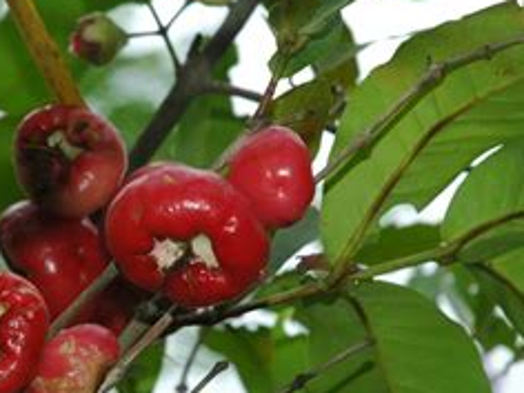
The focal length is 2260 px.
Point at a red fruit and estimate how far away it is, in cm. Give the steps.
Pixel: (185, 236)
Endpoints: (112, 205), (263, 267)
Size in pixels = √((263 − 112)² + (267 − 205)²) = 163 px
Actual size ≈ 4.8 cm
Distance from the camera = focal length × actual size ÷ size in pixels = 2260 × 4.8 ÷ 163 = 66.6 cm
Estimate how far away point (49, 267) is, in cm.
74.0
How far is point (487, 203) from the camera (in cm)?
75.9
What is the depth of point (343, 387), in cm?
79.4
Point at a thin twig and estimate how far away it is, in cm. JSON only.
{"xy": [414, 98], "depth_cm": 72.1}
